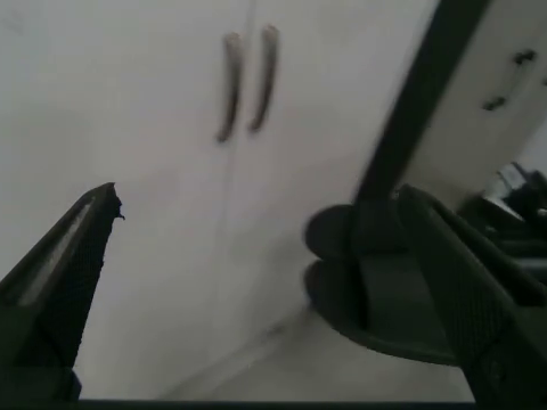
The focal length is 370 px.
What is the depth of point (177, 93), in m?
0.232
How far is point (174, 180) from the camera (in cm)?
26.5
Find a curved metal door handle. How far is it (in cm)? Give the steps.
Pixel: (269, 34)
Edges: (258, 130), (273, 26)
Size in the image = √((273 − 258)² + (130 − 26)²) = 105 px
True size ≈ 7.4 cm
Distance from the camera = focal length × true size ÷ size in the image = 370 × 7.4 ÷ 105 = 26.1 cm
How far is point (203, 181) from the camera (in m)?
0.284
